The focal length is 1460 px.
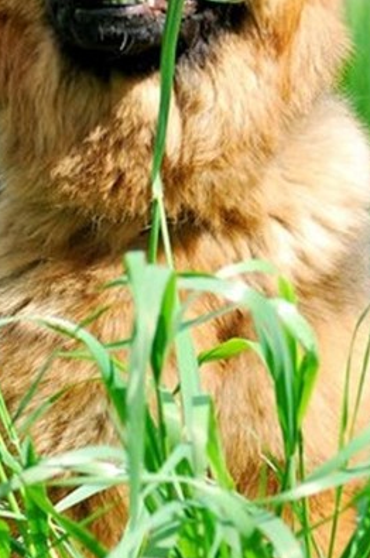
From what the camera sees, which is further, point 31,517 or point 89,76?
point 89,76

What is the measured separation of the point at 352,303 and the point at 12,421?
679 millimetres

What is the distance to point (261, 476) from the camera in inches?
87.6

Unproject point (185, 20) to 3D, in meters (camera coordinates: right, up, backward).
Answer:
(0.00, 0.50, -2.82)

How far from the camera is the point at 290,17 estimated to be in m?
2.91

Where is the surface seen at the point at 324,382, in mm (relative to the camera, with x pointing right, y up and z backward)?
(238, -175, -2503)

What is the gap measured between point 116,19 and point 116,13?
12 millimetres

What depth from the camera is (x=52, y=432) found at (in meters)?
2.51

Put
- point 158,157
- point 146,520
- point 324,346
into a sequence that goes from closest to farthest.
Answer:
point 146,520 < point 158,157 < point 324,346

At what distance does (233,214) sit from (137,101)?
1.05 ft

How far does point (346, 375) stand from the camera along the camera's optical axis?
218 cm

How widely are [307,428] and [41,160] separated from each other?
809 mm

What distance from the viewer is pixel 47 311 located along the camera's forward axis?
8.56ft

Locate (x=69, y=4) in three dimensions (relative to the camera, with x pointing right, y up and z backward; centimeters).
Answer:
(-22, 53, -277)

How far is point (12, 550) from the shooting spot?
85.9 inches

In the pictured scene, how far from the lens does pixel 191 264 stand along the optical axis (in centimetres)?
271

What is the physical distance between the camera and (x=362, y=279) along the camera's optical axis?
2.68 metres

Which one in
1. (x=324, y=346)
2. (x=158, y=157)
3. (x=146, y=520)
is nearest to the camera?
(x=146, y=520)

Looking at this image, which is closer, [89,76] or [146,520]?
[146,520]

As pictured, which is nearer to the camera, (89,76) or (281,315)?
(281,315)

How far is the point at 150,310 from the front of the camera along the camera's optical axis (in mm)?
1662

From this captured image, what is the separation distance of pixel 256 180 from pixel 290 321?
1.01 meters

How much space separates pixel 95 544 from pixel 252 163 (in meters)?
1.11
